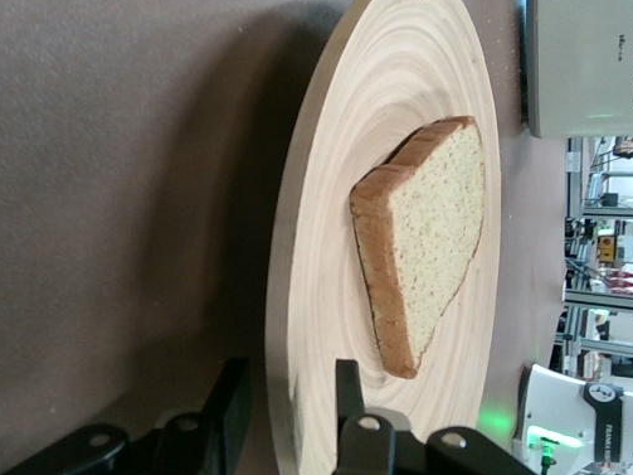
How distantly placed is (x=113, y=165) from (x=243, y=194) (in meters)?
0.058

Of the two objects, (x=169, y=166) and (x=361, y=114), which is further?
(x=361, y=114)

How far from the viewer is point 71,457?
0.106m

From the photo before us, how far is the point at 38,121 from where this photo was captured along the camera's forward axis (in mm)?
122

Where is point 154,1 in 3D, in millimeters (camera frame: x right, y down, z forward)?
(-50, -73, 149)

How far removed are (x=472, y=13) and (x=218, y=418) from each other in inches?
17.85

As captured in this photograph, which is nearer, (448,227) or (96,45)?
(96,45)

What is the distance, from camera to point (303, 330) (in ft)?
0.577

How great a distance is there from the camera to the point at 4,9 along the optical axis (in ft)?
0.371

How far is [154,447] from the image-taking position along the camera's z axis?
118 mm

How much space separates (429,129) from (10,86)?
0.220 m

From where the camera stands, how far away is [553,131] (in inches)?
27.54

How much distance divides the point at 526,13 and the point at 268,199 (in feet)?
2.028

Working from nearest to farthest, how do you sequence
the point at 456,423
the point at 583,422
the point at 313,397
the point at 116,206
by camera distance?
the point at 116,206, the point at 313,397, the point at 456,423, the point at 583,422

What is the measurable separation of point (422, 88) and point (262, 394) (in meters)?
0.184

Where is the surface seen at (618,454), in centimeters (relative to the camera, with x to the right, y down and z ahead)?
(47.2, 33.8, 76.2)

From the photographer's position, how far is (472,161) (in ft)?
1.024

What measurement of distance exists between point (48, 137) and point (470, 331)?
314 millimetres

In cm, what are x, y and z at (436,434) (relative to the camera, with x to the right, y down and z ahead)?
(2.8, 4.6, 11.6)

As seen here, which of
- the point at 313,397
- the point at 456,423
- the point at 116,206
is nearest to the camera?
the point at 116,206

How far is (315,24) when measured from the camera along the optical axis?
0.741ft

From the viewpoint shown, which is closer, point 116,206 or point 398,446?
point 398,446

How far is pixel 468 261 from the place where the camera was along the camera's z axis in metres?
0.334
